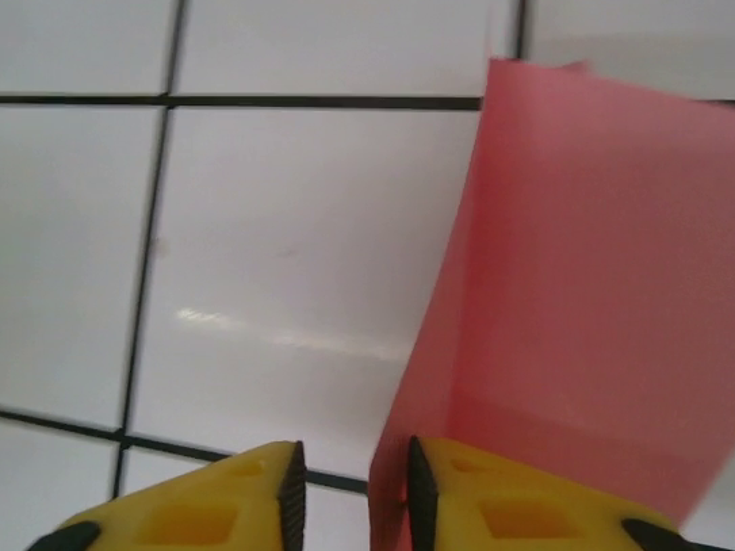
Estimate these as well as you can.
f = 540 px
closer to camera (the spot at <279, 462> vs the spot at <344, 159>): spot at <279, 462>
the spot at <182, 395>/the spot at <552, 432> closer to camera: spot at <552, 432>
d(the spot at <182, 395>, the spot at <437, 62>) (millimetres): 114
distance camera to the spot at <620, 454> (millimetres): 123
